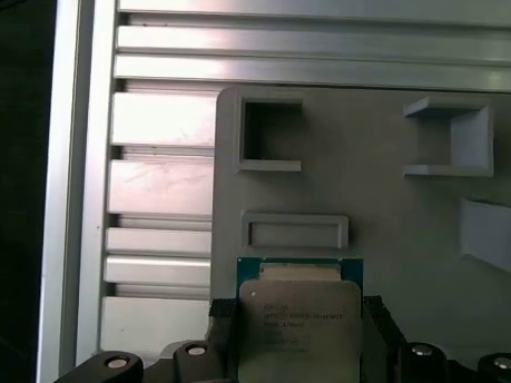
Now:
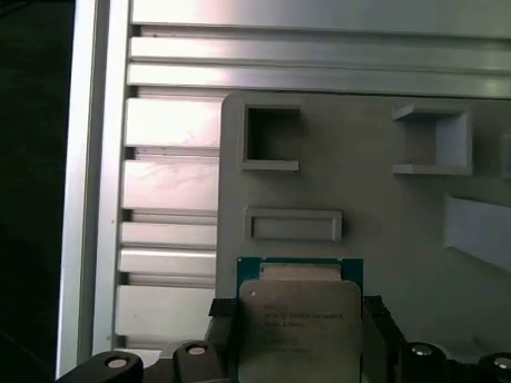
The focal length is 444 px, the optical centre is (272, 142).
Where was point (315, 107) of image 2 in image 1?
[319, 102]
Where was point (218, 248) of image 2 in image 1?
[213, 256]
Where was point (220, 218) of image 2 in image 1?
[215, 223]
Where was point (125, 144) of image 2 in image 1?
[111, 142]
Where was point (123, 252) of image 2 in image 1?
[109, 260]
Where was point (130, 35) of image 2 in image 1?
[118, 24]
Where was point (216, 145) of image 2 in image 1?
[211, 143]
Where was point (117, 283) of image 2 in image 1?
[102, 294]
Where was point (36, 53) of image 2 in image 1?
[31, 51]
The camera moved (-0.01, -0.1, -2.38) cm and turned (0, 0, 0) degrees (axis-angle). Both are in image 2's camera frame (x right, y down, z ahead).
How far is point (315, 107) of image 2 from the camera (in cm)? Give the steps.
Same point in image 1: (319, 102)
Lens distortion: small
Corrected for the turn = (319, 102) rotated by (0, 0, 0) degrees = (319, 102)
Disparity in y = 102 - 107 = -5 px, too small to triangulate
Depth ≈ 27.8 cm
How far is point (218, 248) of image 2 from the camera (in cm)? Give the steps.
Same point in image 1: (213, 256)
Lens distortion: small
Corrected for the turn = (213, 256) rotated by (0, 0, 0) degrees = (213, 256)
Disparity in y = 256 - 248 = 8 px, too small to triangulate
Depth ≈ 27.2 cm
